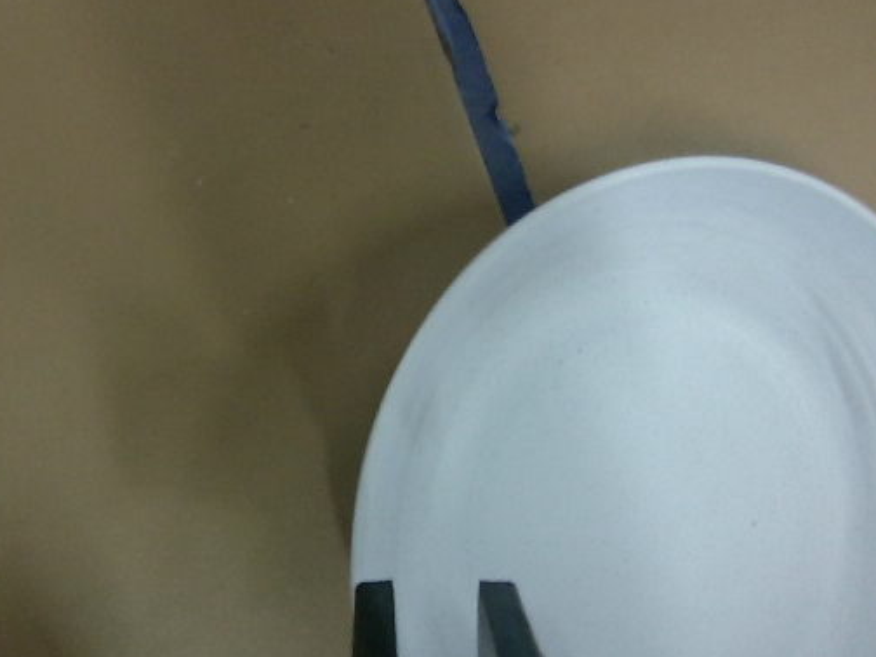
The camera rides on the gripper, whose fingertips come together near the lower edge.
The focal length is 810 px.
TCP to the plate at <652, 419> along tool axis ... 0.077 m
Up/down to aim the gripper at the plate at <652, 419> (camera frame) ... up
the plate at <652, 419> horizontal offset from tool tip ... 0.068 m right
